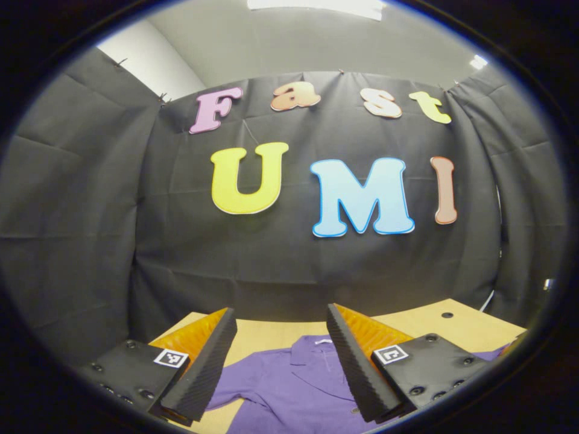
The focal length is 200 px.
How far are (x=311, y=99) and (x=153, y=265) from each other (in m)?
1.288

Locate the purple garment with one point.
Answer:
[286,386]

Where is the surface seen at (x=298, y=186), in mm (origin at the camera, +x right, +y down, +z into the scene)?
(37, -135, 742)

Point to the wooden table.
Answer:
(455,325)

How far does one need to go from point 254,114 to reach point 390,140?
68.8 cm

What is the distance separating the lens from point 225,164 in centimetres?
82.3

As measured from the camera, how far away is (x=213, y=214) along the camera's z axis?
77.7cm

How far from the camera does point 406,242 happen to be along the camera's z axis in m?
0.622

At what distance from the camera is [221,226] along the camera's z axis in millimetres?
760

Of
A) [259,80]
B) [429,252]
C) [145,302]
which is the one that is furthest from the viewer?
[259,80]

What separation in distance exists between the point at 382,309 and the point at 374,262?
0.245 metres

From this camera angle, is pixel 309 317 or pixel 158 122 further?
pixel 158 122

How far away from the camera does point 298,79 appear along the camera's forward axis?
889 mm

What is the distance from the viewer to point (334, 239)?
67.5 centimetres

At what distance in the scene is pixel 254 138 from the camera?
2.757ft

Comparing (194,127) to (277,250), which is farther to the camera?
(194,127)

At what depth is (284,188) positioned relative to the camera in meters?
0.750

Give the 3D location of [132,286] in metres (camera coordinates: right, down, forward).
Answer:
(-0.883, 0.446, 0.756)

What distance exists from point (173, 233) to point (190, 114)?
2.812 ft
